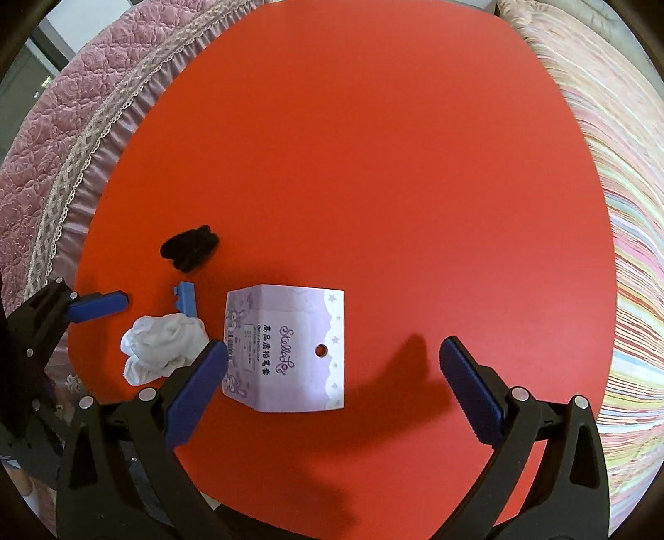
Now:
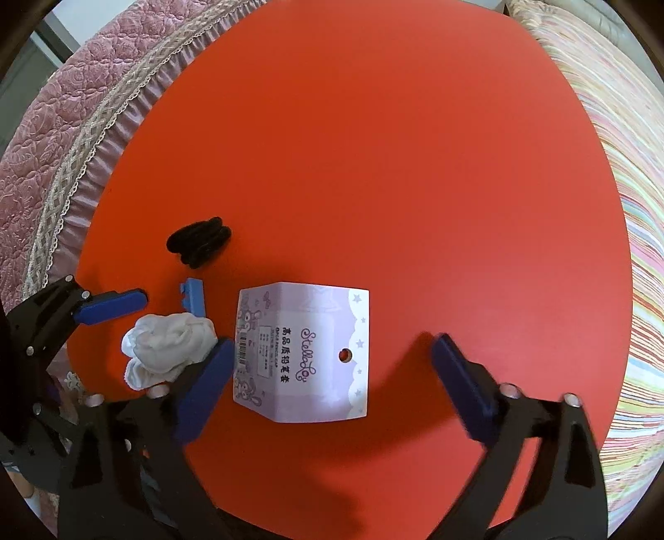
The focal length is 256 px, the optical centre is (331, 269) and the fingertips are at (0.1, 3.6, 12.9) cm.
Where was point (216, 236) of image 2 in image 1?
[205, 243]
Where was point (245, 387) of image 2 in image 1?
[233, 381]
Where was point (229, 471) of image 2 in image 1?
[220, 462]
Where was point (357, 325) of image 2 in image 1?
[333, 323]
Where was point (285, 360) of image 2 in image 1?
[266, 354]
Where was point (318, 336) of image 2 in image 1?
[296, 333]
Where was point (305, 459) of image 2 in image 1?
[291, 449]
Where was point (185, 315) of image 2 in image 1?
[178, 316]
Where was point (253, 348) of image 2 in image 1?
[239, 344]
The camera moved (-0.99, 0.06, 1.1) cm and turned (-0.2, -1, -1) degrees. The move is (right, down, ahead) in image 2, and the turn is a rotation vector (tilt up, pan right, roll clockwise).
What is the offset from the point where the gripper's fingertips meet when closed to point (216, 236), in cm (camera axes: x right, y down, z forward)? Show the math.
In image 1: (205, 243)
Lens distortion: small
Corrected for the turn = (205, 243) rotated by (0.2, 1, 1) degrees = (211, 240)
Disparity in x = 211 - 216 = -5 px, too small to triangulate
Depth by eye ≈ 12.9 cm
Right of the camera ≈ -6.3 cm
Down from the camera ≈ -1.8 cm
From the fingertips = (right, down, depth) - fingertips = (-6.3, -1.8, 12.9) - (0.1, 3.6, 12.9) = (-6.4, -5.4, 0.0) cm
Between the fingers? no
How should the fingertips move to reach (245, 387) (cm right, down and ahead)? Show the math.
In image 1: (233, 381)
Lens distortion: too large to triangulate
Depth by eye ≈ 11.7 cm
Right of the camera ≈ -4.4 cm
Down from the camera ≈ 6.1 cm
From the fingertips = (right, down, depth) - fingertips = (-4.4, 6.1, 11.7) - (0.1, 3.6, 12.9) = (-4.5, 2.5, -1.2) cm
Between the fingers? no
